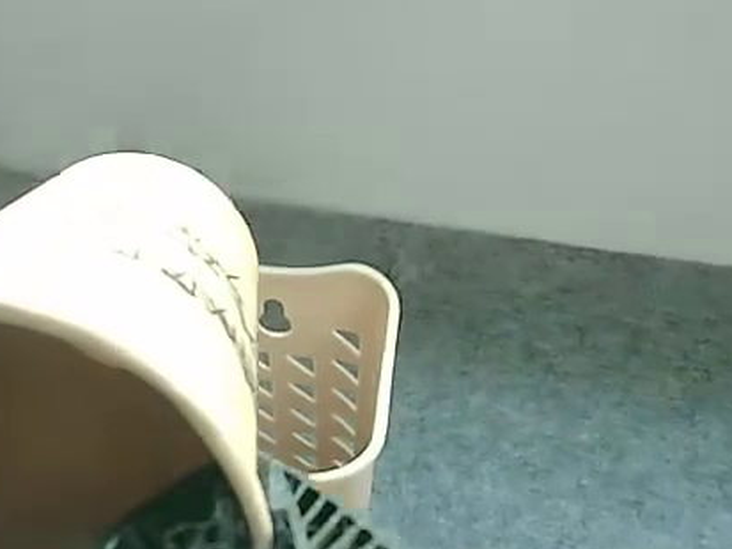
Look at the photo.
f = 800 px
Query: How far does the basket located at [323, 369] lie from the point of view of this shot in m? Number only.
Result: 0.278
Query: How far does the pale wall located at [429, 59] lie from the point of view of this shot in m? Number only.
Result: 0.419
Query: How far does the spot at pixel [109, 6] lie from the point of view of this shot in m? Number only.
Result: 0.429
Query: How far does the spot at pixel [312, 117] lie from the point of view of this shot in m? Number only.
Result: 0.457
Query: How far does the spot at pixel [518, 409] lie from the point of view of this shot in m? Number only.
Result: 0.402
